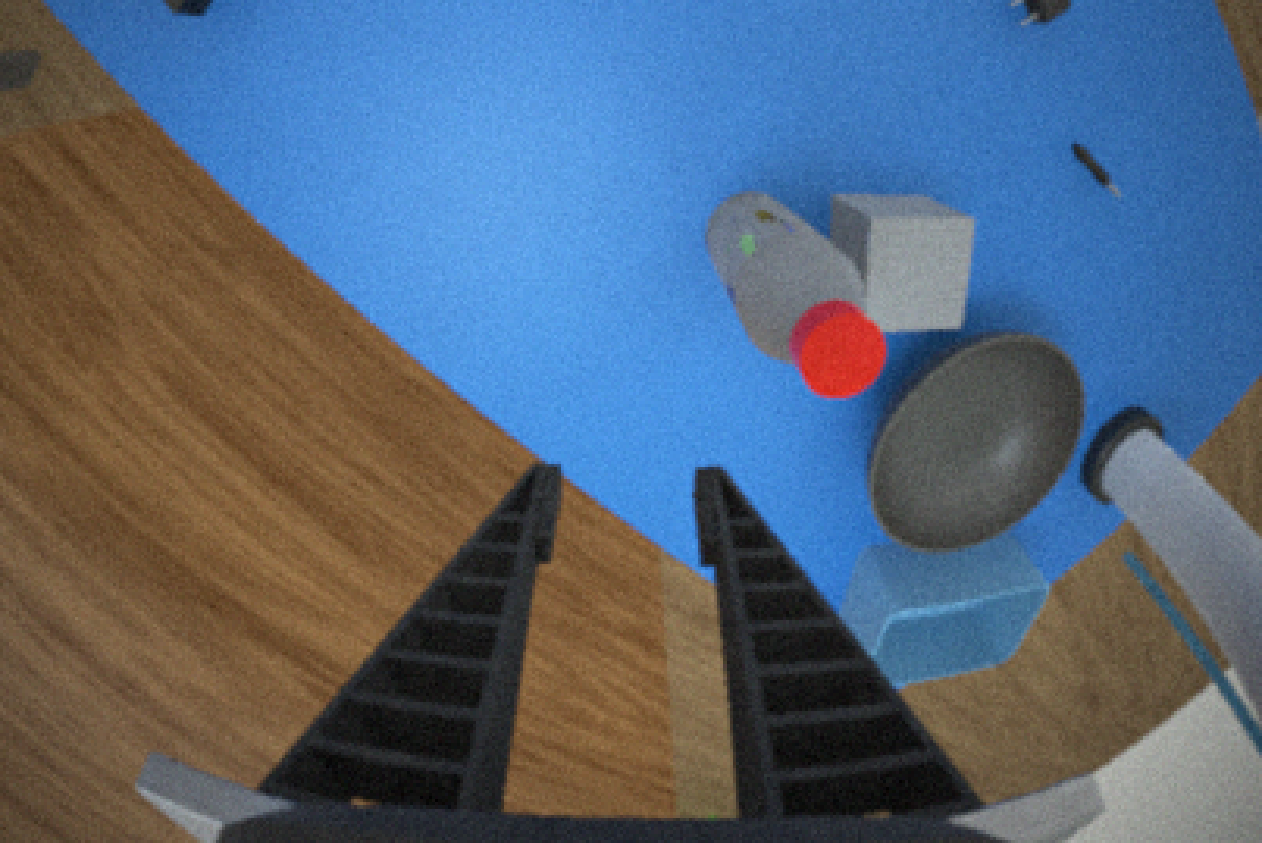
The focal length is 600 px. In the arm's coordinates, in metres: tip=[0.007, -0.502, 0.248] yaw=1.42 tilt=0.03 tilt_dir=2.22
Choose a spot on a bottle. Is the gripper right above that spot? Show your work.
Bottle: at (796, 293)
Spot straight below the gripper: (624, 216)
Offset right in the picture ≈ 0.059 m
Offset up in the picture ≈ 0.003 m
Picture right, in the arm's axes = (cos(yaw), sin(yaw)) = (cos(1.42), sin(1.42)) = (0.150, 0.989)
Picture up, in the arm's axes = (-sin(yaw), cos(yaw)) = (-0.989, 0.150)
Move = offset right × picture right + offset up × picture up = 0.059 × (0.150, 0.989) + 0.003 × (-0.989, 0.150) = (0.006, 0.059) m
Goal = tip + move = (0.007, -0.502) + (0.006, 0.059) = (0.013, -0.443) m
Distance to move = √(0.006² + 0.059²) = 0.059 m
Lined up (within 0.02 m)? 0.059 ≥ 0.02, so no
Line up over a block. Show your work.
Block: at (906, 258)
Spot straight below the gripper: (624, 216)
Offset right in the picture ≈ 0.137 m
Offset up in the picture ≈ -0.001 m
Picture right, in the arm's axes = (cos(yaw), sin(yaw)) = (cos(1.42), sin(1.42)) = (0.150, 0.989)
Picture up, in the arm's axes = (-sin(yaw), cos(yaw)) = (-0.989, 0.150)
Move = offset right × picture right + offset up × picture up = 0.137 × (0.150, 0.989) + (-0.001) × (-0.989, 0.150) = (0.022, 0.135) m
Goal = tip + move = (0.007, -0.502) + (0.022, 0.135) = (0.029, -0.367) m
Distance to move = √(0.022² + 0.135²) = 0.137 m
Already lined up (within 0.02 m)? 0.137 ≥ 0.02, so no
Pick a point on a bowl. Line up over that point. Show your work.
Bowl: at (975, 440)
Spot straight below the gripper: (624, 216)
Offset right in the picture ≈ 0.255 m
Offset up in the picture ≈ -0.146 m
Picture right, in the arm's axes = (cos(yaw), sin(yaw)) = (cos(1.42), sin(1.42)) = (0.150, 0.989)
Picture up, in the arm's axes = (-sin(yaw), cos(yaw)) = (-0.989, 0.150)
Move = offset right × picture right + offset up × picture up = 0.255 × (0.150, 0.989) + (-0.146) × (-0.989, 0.150) = (0.183, 0.230) m
Goal = tip + move = (0.007, -0.502) + (0.183, 0.230) = (0.190, -0.272) m
Distance to move = √(0.183² + 0.230²) = 0.294 m
Already lined up (within 0.02 m)? 0.294 ≥ 0.02, so no
